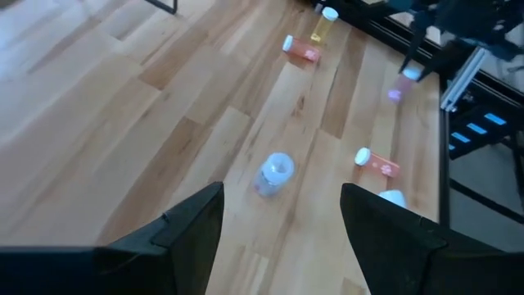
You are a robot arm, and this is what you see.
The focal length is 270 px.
Which side of the cap at (363, 156), left or right as the camera sees it, would you poke so that it slides farther from the small white bottle at (275, 172)?
left
Adding atmospheric haze in post, where far objects fade toward gray, which of the slim translucent orange bottle at (299, 48) or the small white bottle at (275, 172) would keep more of its original color?
the small white bottle
After a left-right flip of the image, is the cap at (363, 156) to the left or right of the small white bottle at (275, 172)?
left
If a horizontal line swept up the image from its bottom edge, which would it touch first, the cap at (363, 156) or the slim translucent orange bottle at (299, 48)?
the cap
Which direction, left or right, do you sweep the slim translucent orange bottle at (299, 48) to get it farther from the gripper, as the camera sees it?
right
First claim: the slim translucent orange bottle at (299, 48) is not nearer the camera than the small white bottle at (275, 172). Second claim: the small white bottle at (275, 172) is not nearer the camera than the slim translucent orange bottle at (299, 48). Which is accurate, the first claim or the second claim?
the first claim
